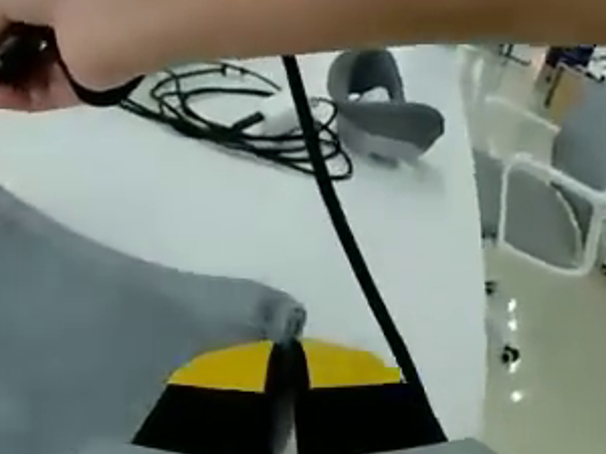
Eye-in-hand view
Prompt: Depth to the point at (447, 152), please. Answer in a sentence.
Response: The distance from the camera to the point at (447, 152) is 54.9 centimetres.

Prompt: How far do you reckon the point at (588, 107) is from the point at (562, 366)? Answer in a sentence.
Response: Measured point to point, the point at (588, 107) and the point at (562, 366) are 97.6 centimetres apart.

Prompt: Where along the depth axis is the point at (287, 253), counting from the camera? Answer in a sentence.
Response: Seen from the camera, the point at (287, 253) lies at a depth of 30.1 centimetres.

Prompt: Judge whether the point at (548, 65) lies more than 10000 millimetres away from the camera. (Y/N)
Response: N

